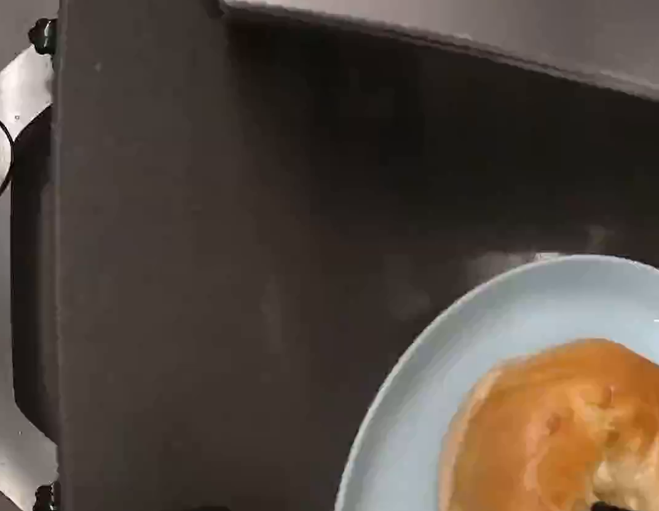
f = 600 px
The camera is separated from the spot at pixel (500,481) by 14.0 cm.
The camera is separated from the spot at pixel (11,430) by 83.2 cm.
The camera is separated from the spot at pixel (163,381) by 15.8 cm.
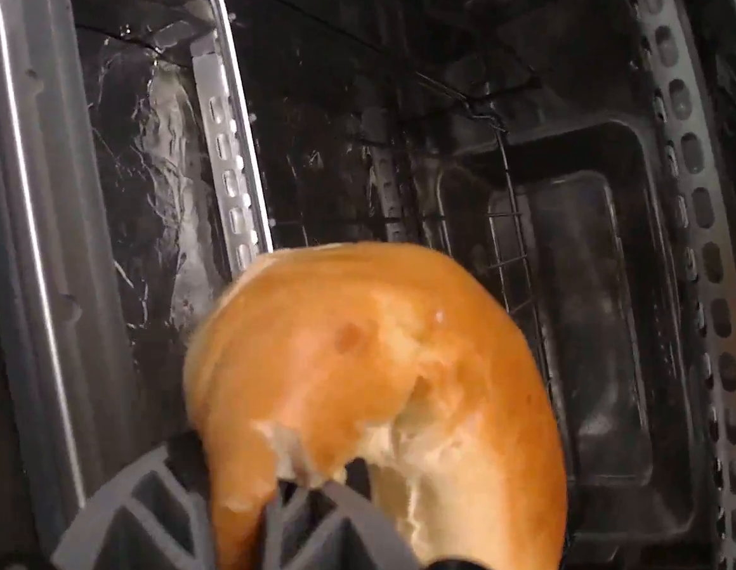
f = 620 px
The camera is separated from the spot at pixel (169,203) by 21.6 cm.
The camera is separated from the golden-brown bagel @ (381,373) by 11.1 cm.
The camera is separated from the spot at pixel (351,97) by 33.1 cm.
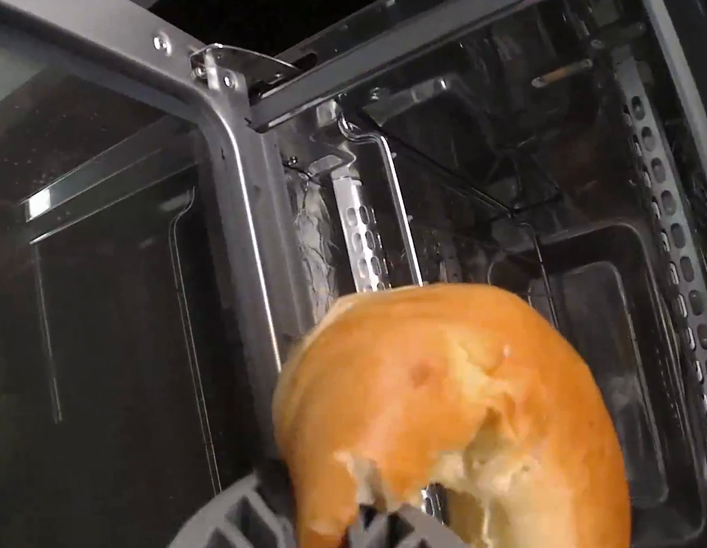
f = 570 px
The camera is separated from the spot at pixel (439,127) by 27.4 cm.
The camera is separated from the bagel @ (450,412) by 10.7 cm.
The camera is separated from the spot at pixel (568,296) by 47.5 cm.
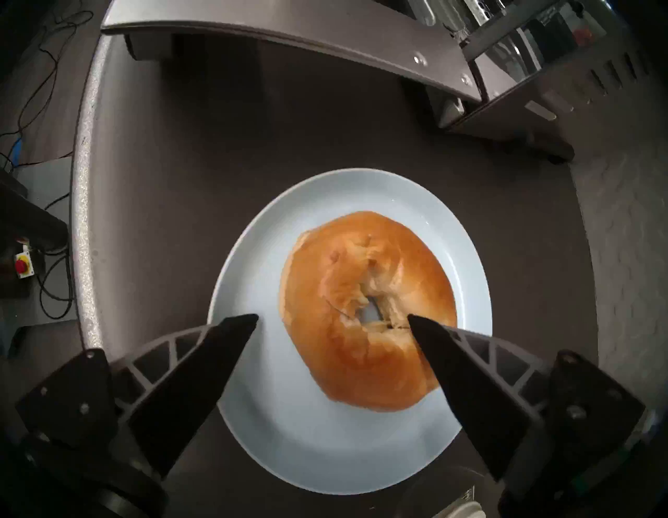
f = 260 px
The camera is separated from the light blue plate @ (326,452) by 12.8 cm.
The camera is separated from the spot at pixel (287,388) by 12.6 cm.
The camera is separated from the spot at pixel (470,254) by 17.7 cm.
